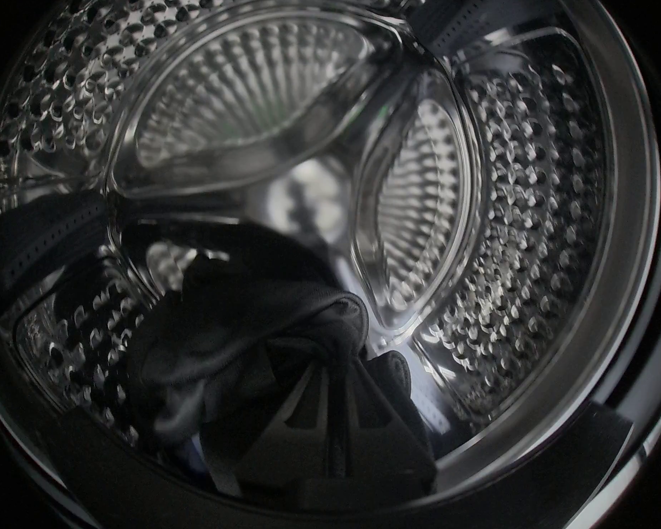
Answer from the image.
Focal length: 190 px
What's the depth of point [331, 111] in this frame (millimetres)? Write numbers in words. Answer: One hundred thirty-four millimetres.
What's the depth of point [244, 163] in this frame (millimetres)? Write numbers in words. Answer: One hundred forty millimetres.
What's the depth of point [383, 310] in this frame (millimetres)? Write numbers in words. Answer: Two hundred fifty-two millimetres.
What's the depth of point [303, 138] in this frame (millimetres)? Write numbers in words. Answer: One hundred thirty-eight millimetres.
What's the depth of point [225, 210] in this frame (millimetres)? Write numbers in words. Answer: One hundred fifty-seven millimetres.
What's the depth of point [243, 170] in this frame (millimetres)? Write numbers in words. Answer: One hundred forty-two millimetres.
